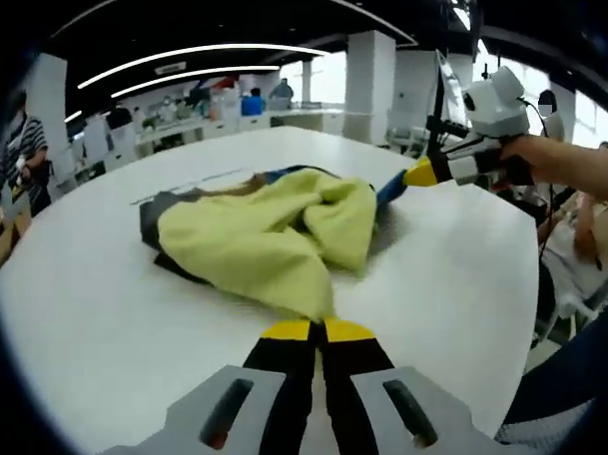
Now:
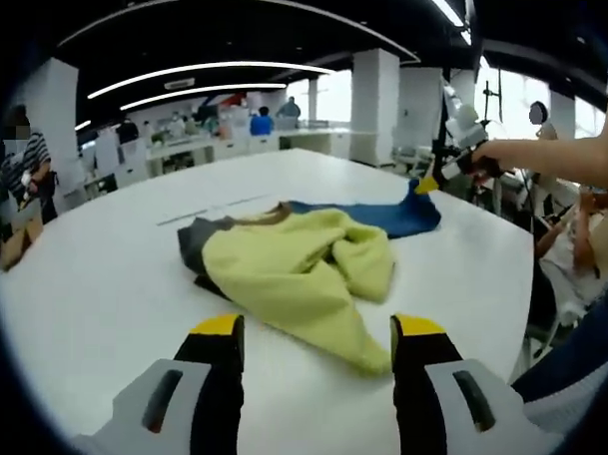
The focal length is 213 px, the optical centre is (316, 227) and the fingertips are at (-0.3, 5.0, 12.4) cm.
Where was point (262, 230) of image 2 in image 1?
[230, 201]
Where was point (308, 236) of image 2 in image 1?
[279, 204]
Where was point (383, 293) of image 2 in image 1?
[361, 264]
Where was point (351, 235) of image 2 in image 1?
[327, 198]
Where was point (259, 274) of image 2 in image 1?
[217, 246]
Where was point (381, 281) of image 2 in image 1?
[358, 248]
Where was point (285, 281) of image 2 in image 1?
[245, 251]
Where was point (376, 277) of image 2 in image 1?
[351, 242]
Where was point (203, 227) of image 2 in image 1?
[165, 200]
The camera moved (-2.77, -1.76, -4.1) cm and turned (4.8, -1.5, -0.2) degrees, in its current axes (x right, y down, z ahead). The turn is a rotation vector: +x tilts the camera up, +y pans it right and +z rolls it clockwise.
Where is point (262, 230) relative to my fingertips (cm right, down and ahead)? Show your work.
Same point in image 1: (230, 201)
Lens distortion: too large to triangulate
Depth by eye ~ 34.4 cm
Right of the camera ~ -9.0 cm
Down from the camera ~ 0.5 cm
Offset = (right, down, depth) - fingertips = (-9.0, 0.5, 34.4) - (-0.3, 5.0, 12.4) = (-8.7, -4.5, 22.0) cm
Would the fingertips close on that exact spot? no
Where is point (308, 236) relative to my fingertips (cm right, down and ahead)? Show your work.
Same point in image 1: (279, 204)
Lens distortion: small
Without the rotation = (279, 204) rotated by (-4.8, 1.5, 0.2) degrees = (285, 222)
Parallax in x = 285 - 308 = -23 px
Pixels from centre = 285 - 316 = -31 px
Depth = (focal length * move right - pixels from centre * move ahead) / parallax = (213 * (-2.77) - (-31) * (-4.1)) / (-23) = (-590.01 - 127.1) / (-23) = -717.11 / (-23) = 31.2 cm
Right of the camera = (x - centre x) * depth / focal length = (308 - 316) * 31.2 / 213 = -1.2 cm
Down from the camera = (y - centre y) * depth / focal length = (236 - 227) * 31.2 / 213 = 1.3 cm
Offset = (right, down, depth) - fingertips = (-1.2, 1.3, 31.2) - (-0.3, 5.0, 12.4) = (-0.9, -3.7, 18.8) cm
Would the fingertips close on that exact spot? no
